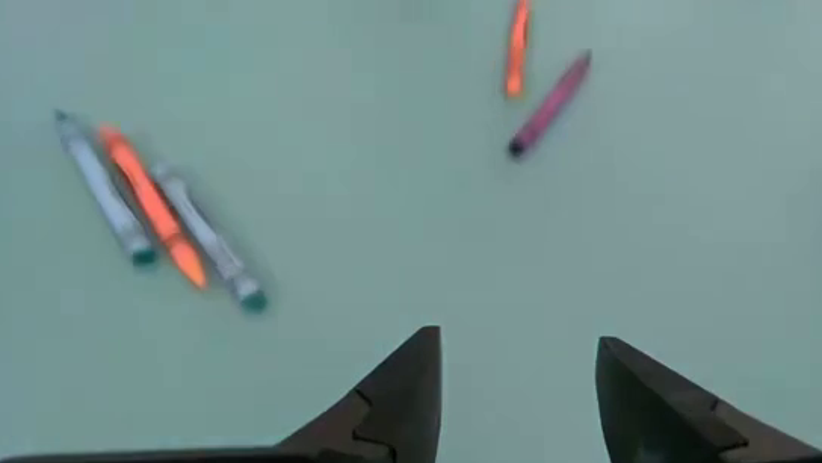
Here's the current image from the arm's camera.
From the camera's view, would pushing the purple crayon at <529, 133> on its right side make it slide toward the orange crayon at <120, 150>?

Yes.

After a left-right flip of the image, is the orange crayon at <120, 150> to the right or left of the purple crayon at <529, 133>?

Right.

